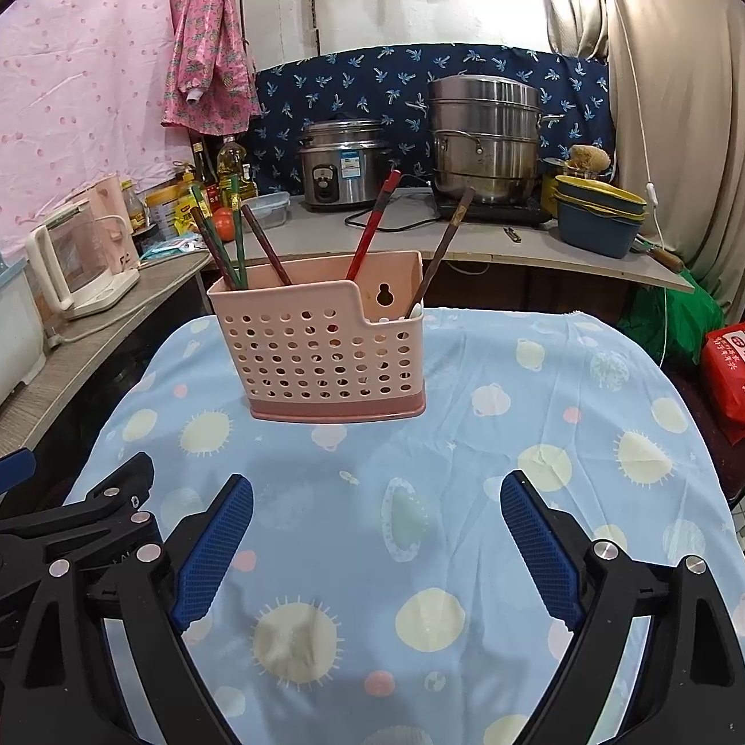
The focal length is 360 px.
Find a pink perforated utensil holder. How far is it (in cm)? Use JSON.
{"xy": [313, 353], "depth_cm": 30.2}
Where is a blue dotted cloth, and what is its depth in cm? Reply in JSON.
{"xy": [376, 609], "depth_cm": 21.0}
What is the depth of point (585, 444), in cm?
29.1
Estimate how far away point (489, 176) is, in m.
0.68
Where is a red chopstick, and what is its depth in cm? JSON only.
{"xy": [392, 179], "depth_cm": 25.6}
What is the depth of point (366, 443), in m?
0.32
